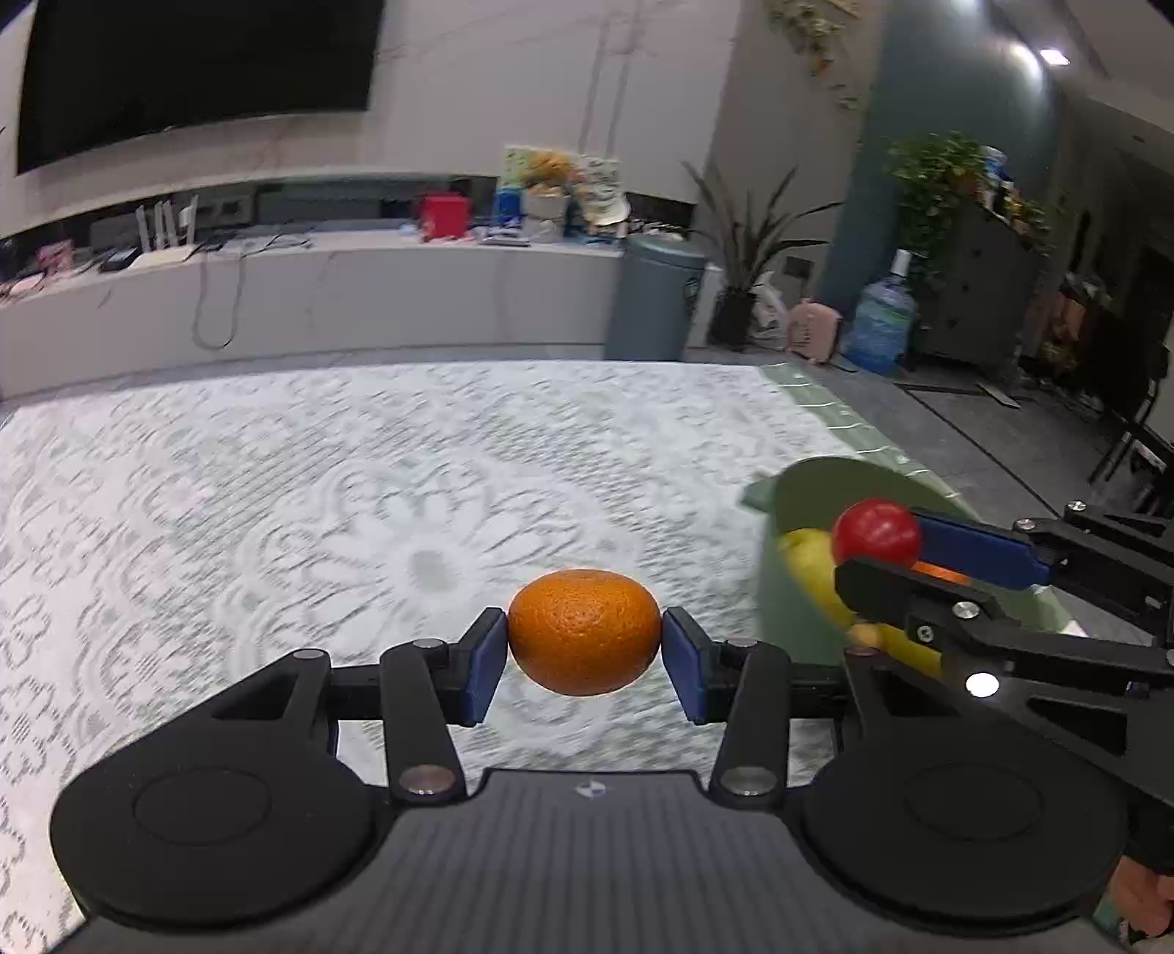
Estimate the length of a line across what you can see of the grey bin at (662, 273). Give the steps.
Physical size ~ 23.6 cm
Edges: (615, 294), (694, 310)
Apparent size = sqrt((694 - 615)**2 + (310 - 294)**2) = 81 px
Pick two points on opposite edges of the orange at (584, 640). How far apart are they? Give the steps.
Physical size ~ 3.5 cm
Edges: (584, 569), (584, 695)
Apparent size = 695 - 569 = 126 px
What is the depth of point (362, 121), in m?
1.256
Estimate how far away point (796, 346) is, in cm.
211.6
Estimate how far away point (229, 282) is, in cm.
117.1
